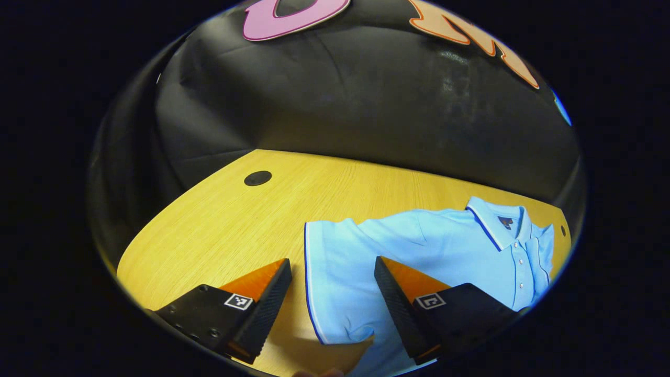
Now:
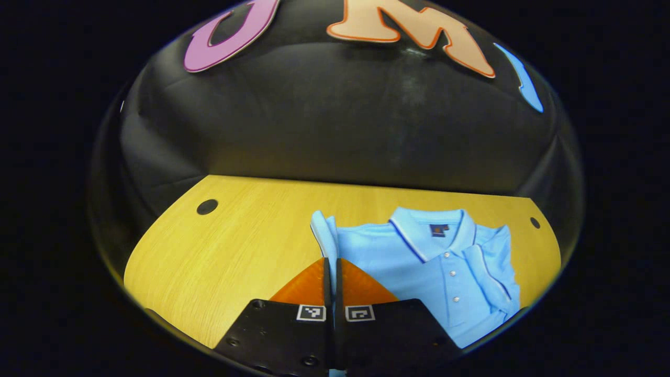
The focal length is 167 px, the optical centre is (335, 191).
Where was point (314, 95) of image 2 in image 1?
[397, 76]
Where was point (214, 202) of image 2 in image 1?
[267, 174]
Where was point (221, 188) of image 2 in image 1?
[274, 161]
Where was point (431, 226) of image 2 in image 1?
[499, 218]
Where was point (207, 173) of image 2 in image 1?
[255, 147]
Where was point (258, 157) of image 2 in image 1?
[326, 132]
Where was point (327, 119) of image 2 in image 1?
[408, 100]
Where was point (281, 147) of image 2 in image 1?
[355, 123]
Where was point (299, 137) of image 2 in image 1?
[377, 115]
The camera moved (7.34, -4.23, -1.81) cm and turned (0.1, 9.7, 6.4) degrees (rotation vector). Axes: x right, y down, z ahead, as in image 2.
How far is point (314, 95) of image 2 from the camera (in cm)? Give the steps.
Match in image 1: (397, 76)
Lens distortion: too large to triangulate
Depth ≈ 21.8 cm
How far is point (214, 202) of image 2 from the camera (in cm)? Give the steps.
Match in image 1: (267, 174)
Lens distortion: too large to triangulate
Depth ≈ 27.7 cm
